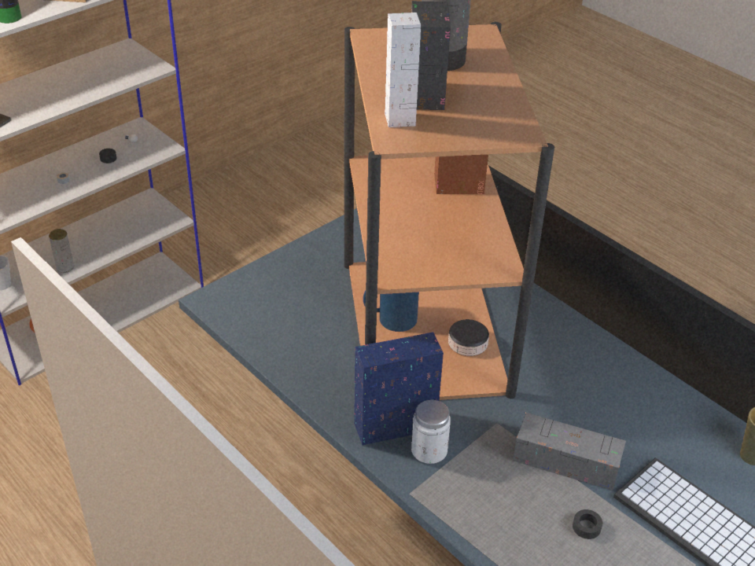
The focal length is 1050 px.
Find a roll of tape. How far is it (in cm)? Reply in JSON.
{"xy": [585, 531], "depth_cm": 187.4}
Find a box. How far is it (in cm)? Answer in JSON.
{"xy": [569, 450], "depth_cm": 195.1}
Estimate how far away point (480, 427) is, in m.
2.08
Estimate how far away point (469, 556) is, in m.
1.85
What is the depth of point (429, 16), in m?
1.76
